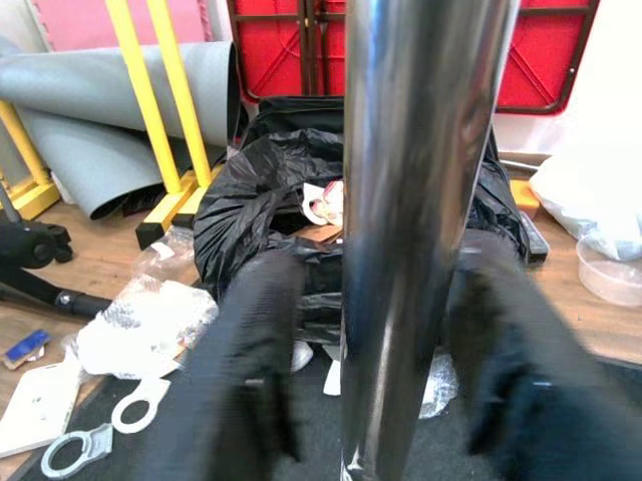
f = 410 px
Find the depth of the pole at <416, 200>.
(1) 3.2 in (2) 14.9 in (3) 6.9 in (4) 32.4 in
Answer: 1
Find the depth of point <584, 116>.
(1) 40.7 in (2) 19.5 in (3) 28.2 in (4) 13.5 in
Answer: 1
Find the depth of point <622, 297>.
(1) 312.7 in (2) 30.1 in (3) 143.3 in (4) 65.7 in
Answer: 2
Find the depth of point <279, 50>.
(1) 20.7 in (2) 91.7 in (3) 43.6 in (4) 193.1 in
Answer: 3
Find the depth of point <573, 101>.
(1) 400.2 in (2) 40.0 in (3) 86.3 in (4) 185.8 in
Answer: 2
Find the depth of point <564, 245>.
(1) 85.3 in (2) 36.3 in (3) 130.9 in (4) 55.6 in
Answer: 2
Point <153, 18> — depth?
(1) 159.5 in (2) 95.9 in (3) 57.7 in (4) 34.7 in
Answer: 4
